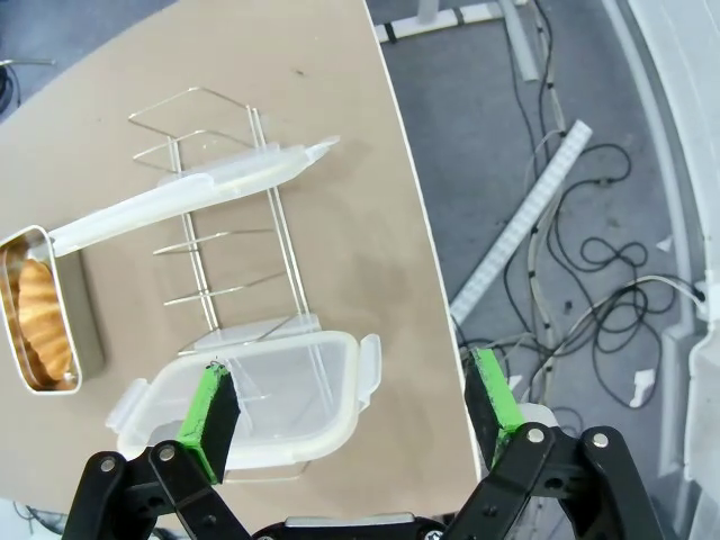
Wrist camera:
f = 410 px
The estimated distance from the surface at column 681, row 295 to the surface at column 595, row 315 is 0.373 meters.
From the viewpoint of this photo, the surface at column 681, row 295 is 1.140 meters away.
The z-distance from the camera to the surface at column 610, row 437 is 0.085 meters.
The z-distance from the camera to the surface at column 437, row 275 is 0.347 meters.
